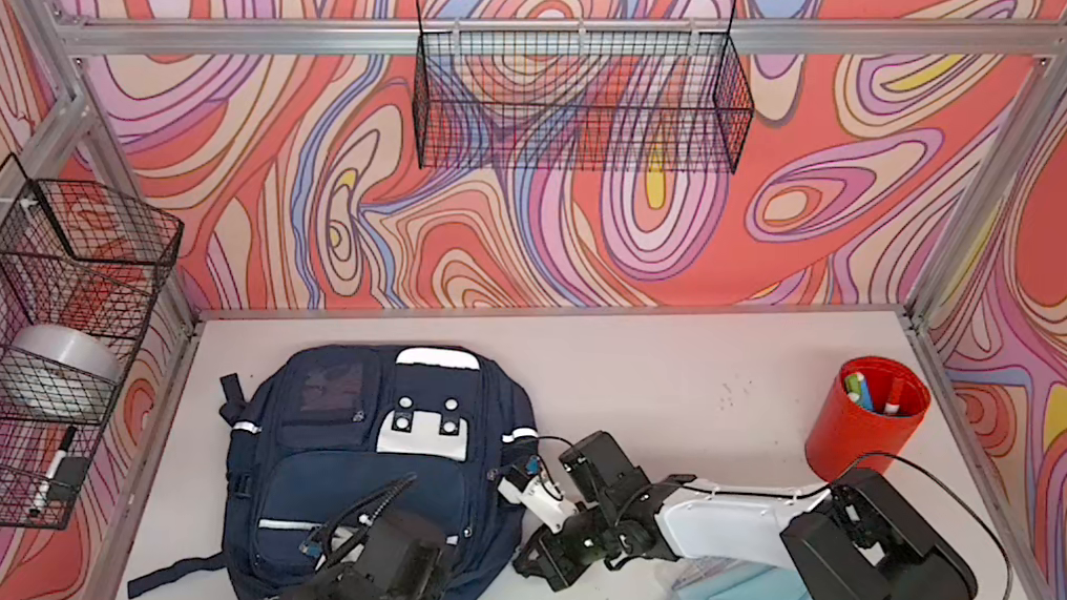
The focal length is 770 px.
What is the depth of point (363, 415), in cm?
98.1
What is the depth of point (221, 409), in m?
1.076
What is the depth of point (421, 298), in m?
1.261
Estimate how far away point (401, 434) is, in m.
0.962
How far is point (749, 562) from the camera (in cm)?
95.7
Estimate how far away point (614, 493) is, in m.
0.794
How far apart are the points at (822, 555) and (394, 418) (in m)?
0.582
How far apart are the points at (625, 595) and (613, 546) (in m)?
0.128
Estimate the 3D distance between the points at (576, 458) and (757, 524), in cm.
23.9
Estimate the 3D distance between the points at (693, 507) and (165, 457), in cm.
75.2
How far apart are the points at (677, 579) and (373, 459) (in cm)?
40.0
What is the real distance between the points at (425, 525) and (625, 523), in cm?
20.4
